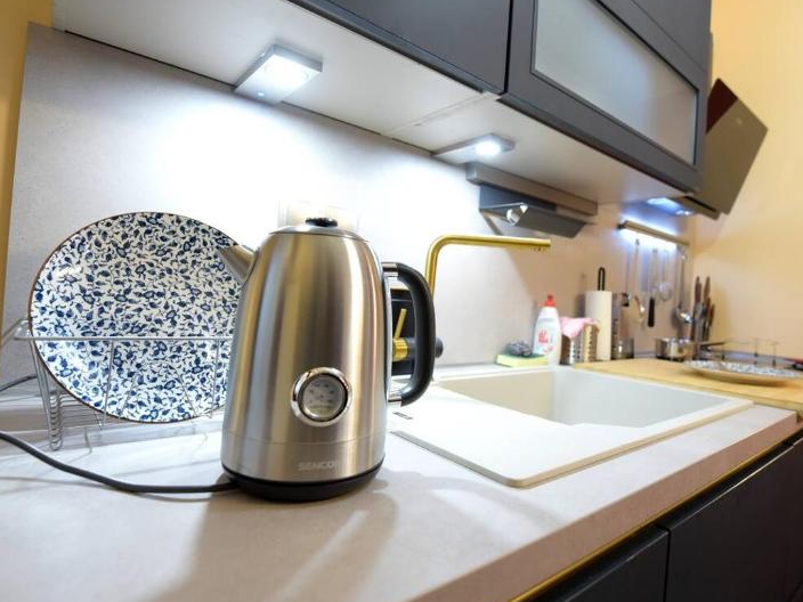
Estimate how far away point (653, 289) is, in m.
1.78
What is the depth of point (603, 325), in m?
1.38
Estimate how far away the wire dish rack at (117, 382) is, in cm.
53.8
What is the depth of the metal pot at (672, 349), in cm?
163.5
